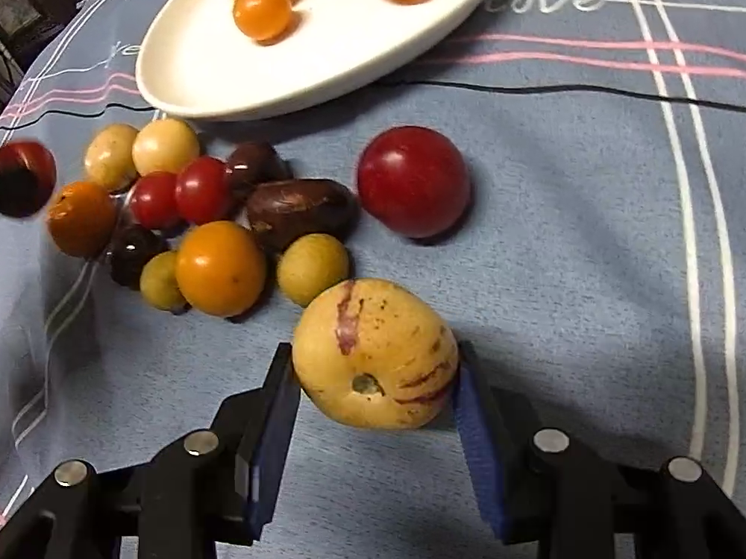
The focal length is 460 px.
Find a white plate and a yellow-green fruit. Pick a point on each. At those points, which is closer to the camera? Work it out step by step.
White plate: pixel (199, 67), depth ≈ 27.7 cm
Yellow-green fruit: pixel (315, 261), depth ≈ 16.3 cm
Compare the depths: 16.3 < 27.7
Answer: yellow-green fruit
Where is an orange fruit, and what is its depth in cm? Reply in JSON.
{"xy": [220, 259], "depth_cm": 16.4}
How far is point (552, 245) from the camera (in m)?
0.152
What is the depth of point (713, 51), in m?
0.158
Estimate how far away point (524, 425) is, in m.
0.083
